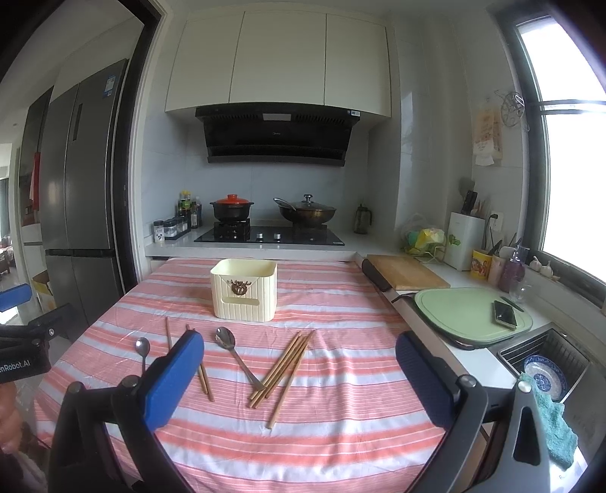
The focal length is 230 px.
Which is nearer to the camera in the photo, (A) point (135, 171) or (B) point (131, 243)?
(A) point (135, 171)

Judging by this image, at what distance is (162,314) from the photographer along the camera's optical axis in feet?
1.810

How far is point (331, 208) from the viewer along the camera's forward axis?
123.2 cm

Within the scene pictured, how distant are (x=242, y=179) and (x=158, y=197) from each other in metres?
0.576

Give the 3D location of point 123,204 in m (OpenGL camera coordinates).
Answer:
(-0.805, 0.263, -0.824)

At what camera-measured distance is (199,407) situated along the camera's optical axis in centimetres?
30.2

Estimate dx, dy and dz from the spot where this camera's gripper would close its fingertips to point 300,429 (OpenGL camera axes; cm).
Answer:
(0.1, -21.5, -15.5)

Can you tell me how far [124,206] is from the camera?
826 millimetres

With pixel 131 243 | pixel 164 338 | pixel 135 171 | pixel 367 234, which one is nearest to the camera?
pixel 164 338

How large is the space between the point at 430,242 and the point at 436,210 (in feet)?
0.673

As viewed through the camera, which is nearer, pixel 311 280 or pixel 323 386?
pixel 323 386

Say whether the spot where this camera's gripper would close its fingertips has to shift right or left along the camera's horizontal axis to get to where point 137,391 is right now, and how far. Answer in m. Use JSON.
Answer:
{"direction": "left", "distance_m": 0.059}

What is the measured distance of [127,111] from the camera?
0.680m

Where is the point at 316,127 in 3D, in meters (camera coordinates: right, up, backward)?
(0.100, 0.782, -1.196)

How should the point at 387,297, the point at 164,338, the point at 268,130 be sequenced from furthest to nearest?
the point at 268,130 → the point at 387,297 → the point at 164,338

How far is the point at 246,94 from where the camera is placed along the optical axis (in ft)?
3.115

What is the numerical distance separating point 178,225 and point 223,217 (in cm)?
26.4

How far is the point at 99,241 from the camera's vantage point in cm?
87.2

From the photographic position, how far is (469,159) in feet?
2.764

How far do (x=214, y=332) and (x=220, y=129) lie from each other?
1.172 metres

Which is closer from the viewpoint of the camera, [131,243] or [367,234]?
[131,243]

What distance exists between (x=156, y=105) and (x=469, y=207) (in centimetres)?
158.4

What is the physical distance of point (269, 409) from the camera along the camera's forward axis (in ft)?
1.055

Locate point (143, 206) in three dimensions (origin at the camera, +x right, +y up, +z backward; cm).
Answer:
(-75.1, 27.1, -92.0)

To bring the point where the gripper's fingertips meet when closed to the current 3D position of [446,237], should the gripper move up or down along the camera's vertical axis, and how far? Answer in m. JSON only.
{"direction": "up", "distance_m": 0.150}

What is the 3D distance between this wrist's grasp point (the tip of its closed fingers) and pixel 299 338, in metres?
0.409

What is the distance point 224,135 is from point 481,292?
1.486 metres
